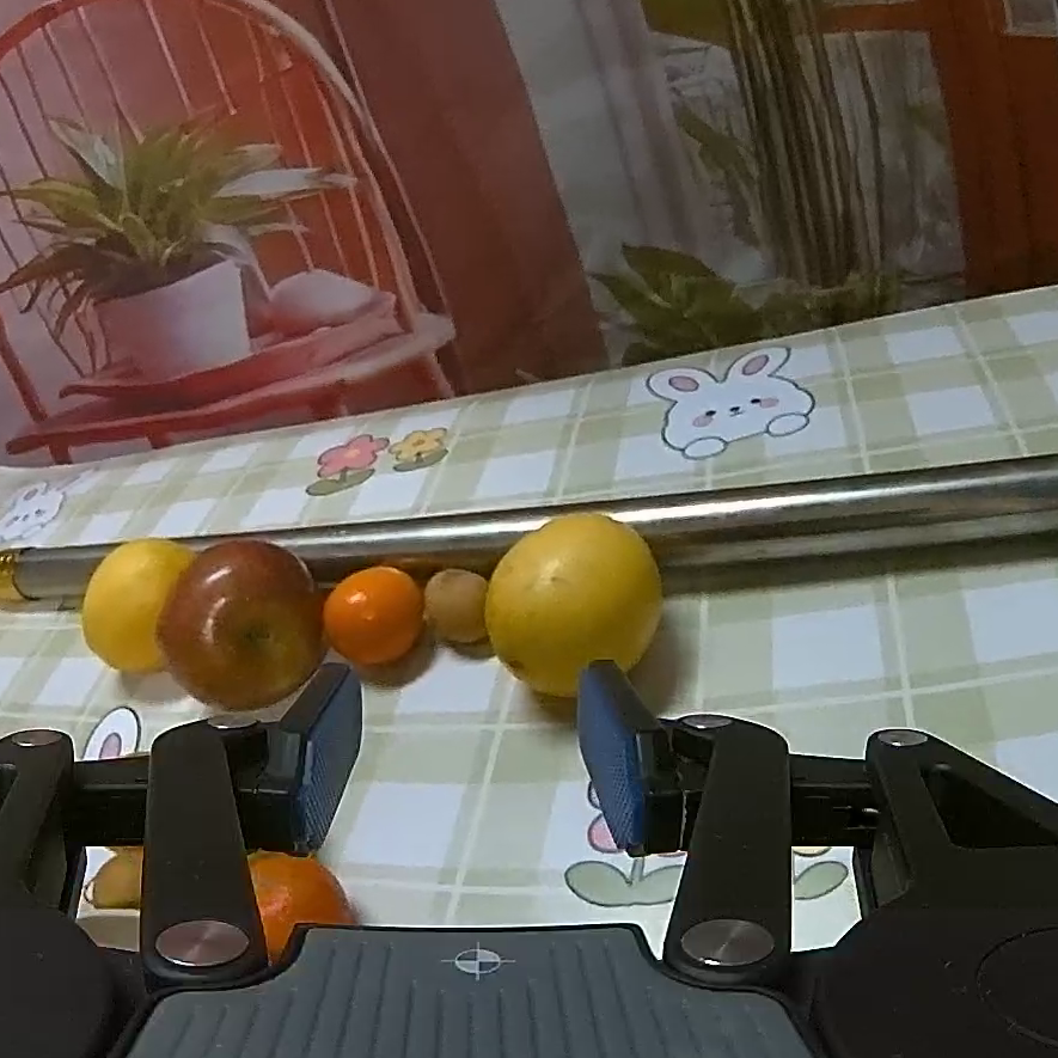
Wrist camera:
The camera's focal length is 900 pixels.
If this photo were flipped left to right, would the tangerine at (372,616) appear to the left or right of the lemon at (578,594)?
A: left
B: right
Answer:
B: right
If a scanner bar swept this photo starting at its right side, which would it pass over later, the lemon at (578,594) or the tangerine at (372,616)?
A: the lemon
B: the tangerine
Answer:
B: the tangerine
